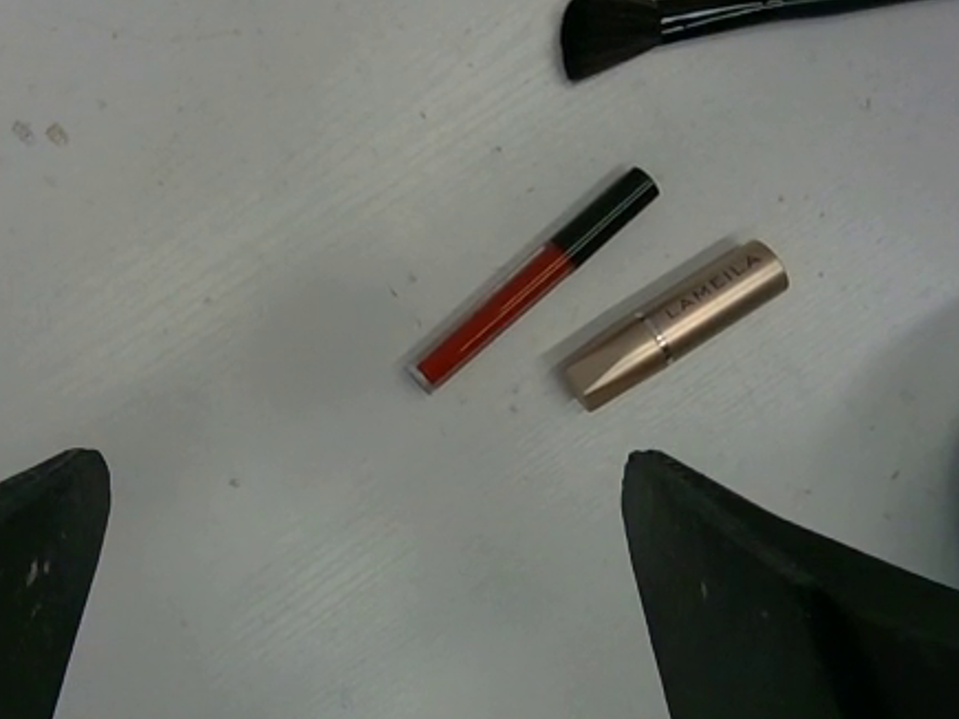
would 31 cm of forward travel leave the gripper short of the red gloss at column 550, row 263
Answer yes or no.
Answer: no
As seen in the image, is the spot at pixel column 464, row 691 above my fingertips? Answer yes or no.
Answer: no
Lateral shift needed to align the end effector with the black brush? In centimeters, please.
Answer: 7.6 cm to the right
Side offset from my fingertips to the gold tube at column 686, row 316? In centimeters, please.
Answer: 10.3 cm to the right
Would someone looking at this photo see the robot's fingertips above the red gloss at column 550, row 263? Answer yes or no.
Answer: no
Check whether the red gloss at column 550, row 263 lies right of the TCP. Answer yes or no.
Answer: yes
